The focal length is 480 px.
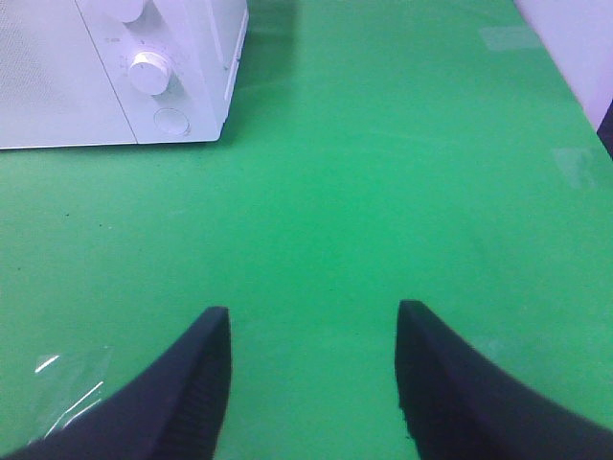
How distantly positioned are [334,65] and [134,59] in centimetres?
29.8

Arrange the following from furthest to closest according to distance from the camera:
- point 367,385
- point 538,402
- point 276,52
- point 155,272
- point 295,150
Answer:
point 276,52 > point 295,150 > point 155,272 > point 367,385 > point 538,402

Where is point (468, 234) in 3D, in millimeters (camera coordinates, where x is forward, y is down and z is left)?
(458, 20, -154)

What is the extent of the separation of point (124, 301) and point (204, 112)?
20.3 cm

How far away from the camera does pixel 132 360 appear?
0.393 metres

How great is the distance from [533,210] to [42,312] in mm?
466

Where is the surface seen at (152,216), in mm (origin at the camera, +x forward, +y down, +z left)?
(491, 3, 157)

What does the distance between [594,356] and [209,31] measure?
0.451m

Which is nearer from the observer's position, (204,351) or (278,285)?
(204,351)

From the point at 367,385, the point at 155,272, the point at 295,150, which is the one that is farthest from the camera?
the point at 295,150

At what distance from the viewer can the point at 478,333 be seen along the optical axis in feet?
1.288

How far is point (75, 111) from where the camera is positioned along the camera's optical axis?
0.493 metres

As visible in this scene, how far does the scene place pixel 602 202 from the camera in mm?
475

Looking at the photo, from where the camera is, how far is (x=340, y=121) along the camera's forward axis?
1.898 feet

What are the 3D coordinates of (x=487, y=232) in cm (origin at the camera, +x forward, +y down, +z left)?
(45.8, 1.8, -17.2)

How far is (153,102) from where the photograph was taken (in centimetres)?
48.3

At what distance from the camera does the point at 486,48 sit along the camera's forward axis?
2.187 feet

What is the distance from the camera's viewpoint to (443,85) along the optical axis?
0.615 metres

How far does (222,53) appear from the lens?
0.541 metres

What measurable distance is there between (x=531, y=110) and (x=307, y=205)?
30.0 cm

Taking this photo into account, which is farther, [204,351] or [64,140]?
[64,140]

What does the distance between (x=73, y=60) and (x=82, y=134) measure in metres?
0.091

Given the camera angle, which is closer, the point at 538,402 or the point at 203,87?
the point at 538,402
